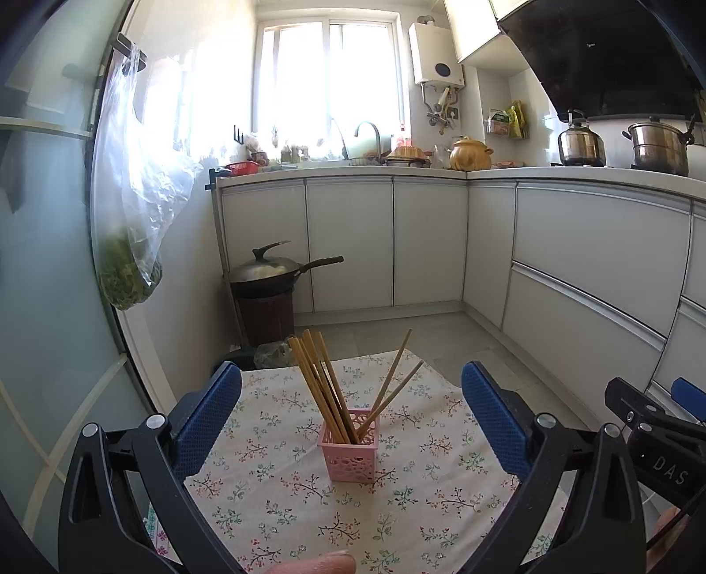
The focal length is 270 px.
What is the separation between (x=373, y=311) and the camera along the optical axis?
1389 millimetres

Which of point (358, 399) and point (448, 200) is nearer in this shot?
point (358, 399)

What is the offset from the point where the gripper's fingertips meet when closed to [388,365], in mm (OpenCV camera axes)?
(81, 141, 473)

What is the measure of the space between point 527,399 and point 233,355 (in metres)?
1.108

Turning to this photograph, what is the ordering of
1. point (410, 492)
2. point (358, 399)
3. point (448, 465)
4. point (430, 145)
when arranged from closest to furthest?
point (410, 492), point (448, 465), point (358, 399), point (430, 145)

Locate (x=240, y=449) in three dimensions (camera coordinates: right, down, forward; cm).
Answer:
(-19.4, 27.5, 37.9)

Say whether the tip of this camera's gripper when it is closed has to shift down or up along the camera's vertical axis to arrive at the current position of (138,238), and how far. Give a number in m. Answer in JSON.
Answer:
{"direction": "up", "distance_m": 0.093}

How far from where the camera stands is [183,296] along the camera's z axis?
0.745 metres

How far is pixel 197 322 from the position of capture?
0.832 m

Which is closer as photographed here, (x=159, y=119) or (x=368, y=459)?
(x=368, y=459)

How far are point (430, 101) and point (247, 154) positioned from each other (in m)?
1.284

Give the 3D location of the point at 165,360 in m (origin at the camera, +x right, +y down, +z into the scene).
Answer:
(-0.508, 0.192, 0.589)

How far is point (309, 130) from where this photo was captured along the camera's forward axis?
1.617 meters

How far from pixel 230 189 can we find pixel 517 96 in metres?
1.820

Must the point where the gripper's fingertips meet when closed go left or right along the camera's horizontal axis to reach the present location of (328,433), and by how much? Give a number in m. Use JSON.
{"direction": "left", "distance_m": 0.033}

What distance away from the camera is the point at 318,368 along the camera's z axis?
0.361 metres

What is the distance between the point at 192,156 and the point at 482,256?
130.7 cm

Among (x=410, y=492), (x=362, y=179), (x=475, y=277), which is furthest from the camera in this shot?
(x=475, y=277)

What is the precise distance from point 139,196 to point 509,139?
1882 millimetres

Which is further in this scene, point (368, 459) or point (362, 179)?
point (362, 179)

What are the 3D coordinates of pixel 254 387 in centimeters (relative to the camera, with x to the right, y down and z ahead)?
(-21.5, 21.4, 53.7)

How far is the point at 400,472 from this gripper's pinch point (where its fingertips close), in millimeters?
332

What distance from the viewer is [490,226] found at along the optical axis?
43.08 inches

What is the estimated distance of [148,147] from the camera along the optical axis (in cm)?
25.6

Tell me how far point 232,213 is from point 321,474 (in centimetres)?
111.8

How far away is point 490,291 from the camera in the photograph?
1.145 meters

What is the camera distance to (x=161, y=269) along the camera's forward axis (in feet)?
0.940
